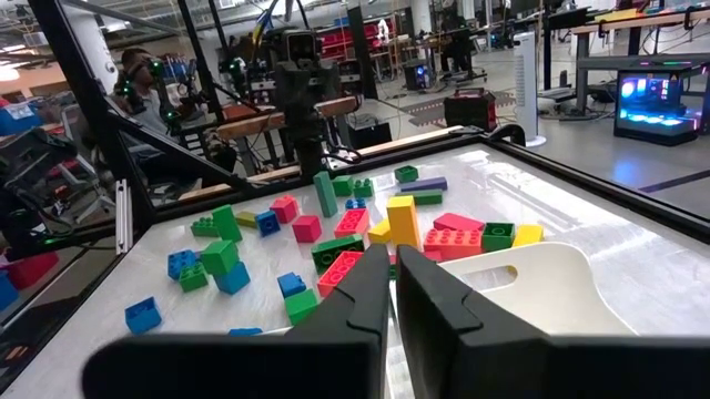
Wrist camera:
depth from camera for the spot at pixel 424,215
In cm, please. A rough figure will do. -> 54
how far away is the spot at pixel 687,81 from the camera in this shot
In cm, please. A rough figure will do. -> 284
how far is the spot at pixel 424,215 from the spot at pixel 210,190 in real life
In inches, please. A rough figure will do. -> 22
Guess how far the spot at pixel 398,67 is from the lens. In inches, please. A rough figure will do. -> 173
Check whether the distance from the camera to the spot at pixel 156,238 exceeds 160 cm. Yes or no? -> No
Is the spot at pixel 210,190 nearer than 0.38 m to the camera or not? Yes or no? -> No
